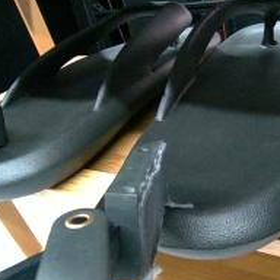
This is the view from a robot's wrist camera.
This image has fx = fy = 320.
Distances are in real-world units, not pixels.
Straight-line distance, the point at x=110, y=114 to the point at x=245, y=19: 1.774 meters.
The point at x=23, y=177 and the point at x=245, y=19 differ in depth, and the closer of them is the point at x=23, y=177.
The distance separating the point at x=11, y=207 and the point at x=218, y=238 is roughly 0.330 meters.
From the viewpoint of this photo, the point at x=218, y=238 is 0.095 meters away.
Measured from the camera, the point at x=11, y=207 sits behind the point at x=110, y=114 by 0.181 meters.
The camera is separated from the point at x=107, y=140 by 0.200 meters.
The distance from the camera to the point at x=156, y=80 is 0.224 meters.
